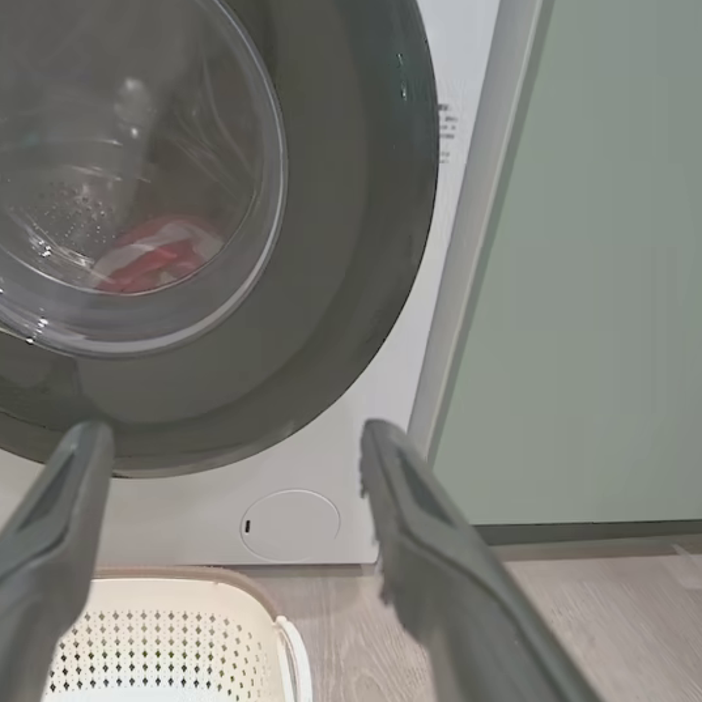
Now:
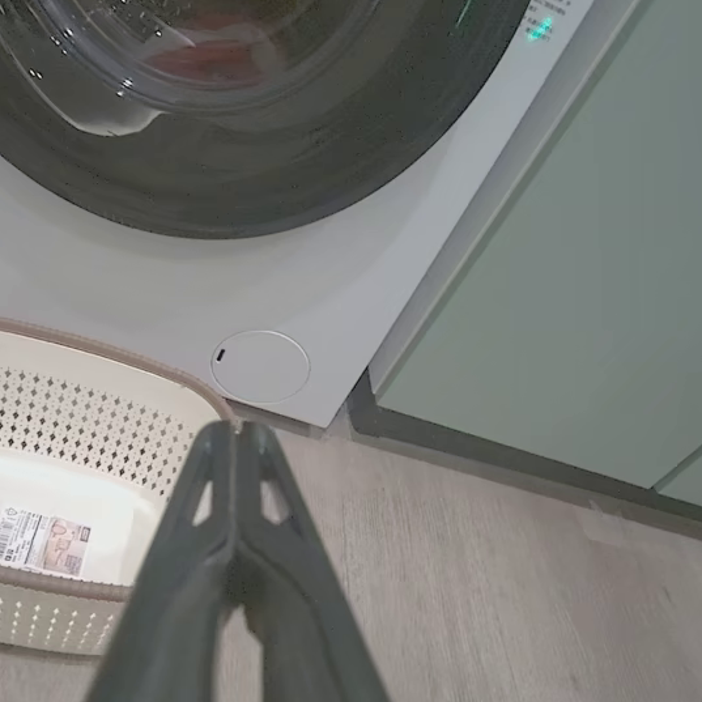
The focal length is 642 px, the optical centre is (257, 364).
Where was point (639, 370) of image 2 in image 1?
[664, 410]
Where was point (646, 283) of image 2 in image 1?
[632, 330]
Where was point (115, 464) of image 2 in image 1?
[174, 677]
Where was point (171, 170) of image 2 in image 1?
[143, 382]
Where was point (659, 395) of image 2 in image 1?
[694, 426]
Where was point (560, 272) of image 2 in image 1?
[544, 348]
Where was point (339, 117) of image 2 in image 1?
[278, 289]
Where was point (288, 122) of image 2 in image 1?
[234, 308]
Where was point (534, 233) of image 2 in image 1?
[503, 322]
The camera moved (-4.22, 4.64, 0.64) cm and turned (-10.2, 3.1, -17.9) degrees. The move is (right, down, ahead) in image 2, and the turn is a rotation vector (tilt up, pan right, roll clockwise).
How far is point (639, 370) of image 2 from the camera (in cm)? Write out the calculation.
In image 1: (664, 410)
Lens distortion: small
With the camera's turn undone = (664, 410) rotated by (10.2, -3.1, 17.9) degrees = (598, 410)
Shift in x = 598 - 639 = -41 px
Pixels from centre = 598 - 257 = 341 px
Depth = (focal length * move right - pixels from centre * move ahead) / shift = (642 * (-4.22) - 341 * 0.64) / (-41) = (-2709.24 - 218.24) / (-41) = -2927.48 / (-41) = 71.4 cm
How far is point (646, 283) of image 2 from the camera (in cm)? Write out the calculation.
In image 1: (632, 330)
Lens distortion: small
With the camera's turn undone = (632, 330) rotated by (10.2, -3.1, 17.9) degrees = (600, 329)
Shift in x = 600 - 646 = -46 px
Pixels from centre = 600 - 257 = 343 px
Depth = (focal length * move right - pixels from centre * move ahead) / shift = (642 * (-4.22) - 343 * 0.64) / (-46) = (-2709.24 - 219.52) / (-46) = -2928.76 / (-46) = 63.7 cm
